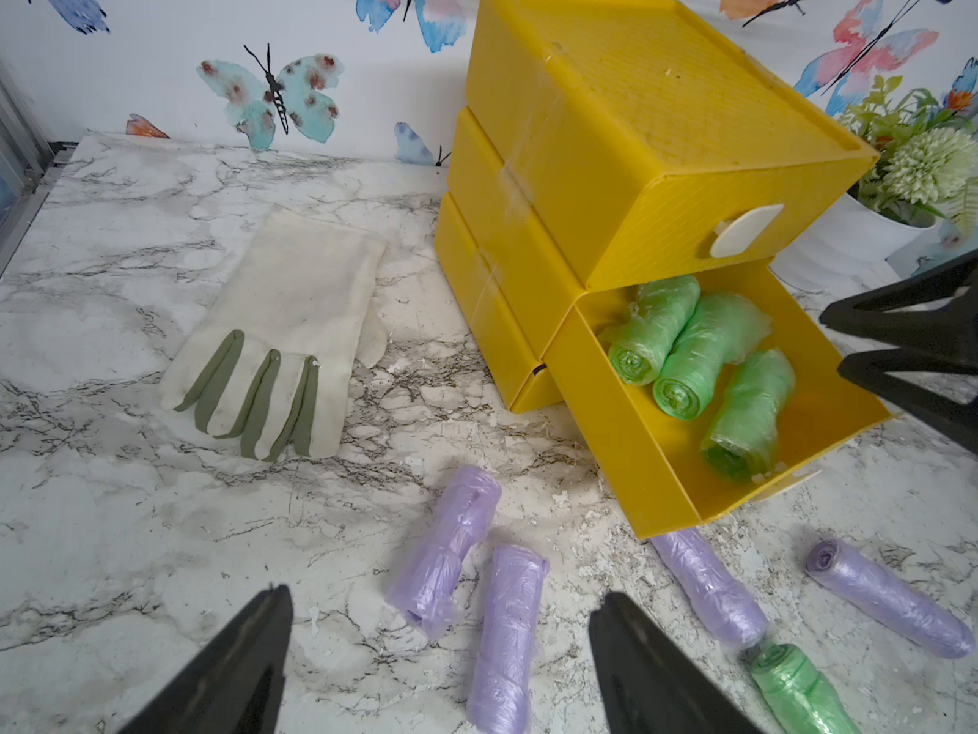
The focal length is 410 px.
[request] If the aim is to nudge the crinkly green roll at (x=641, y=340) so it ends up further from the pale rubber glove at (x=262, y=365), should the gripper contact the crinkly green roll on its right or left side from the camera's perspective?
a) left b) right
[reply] a
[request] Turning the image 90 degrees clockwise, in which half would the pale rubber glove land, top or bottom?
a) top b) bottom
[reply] a
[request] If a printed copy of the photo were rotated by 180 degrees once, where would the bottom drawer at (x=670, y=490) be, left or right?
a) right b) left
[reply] b
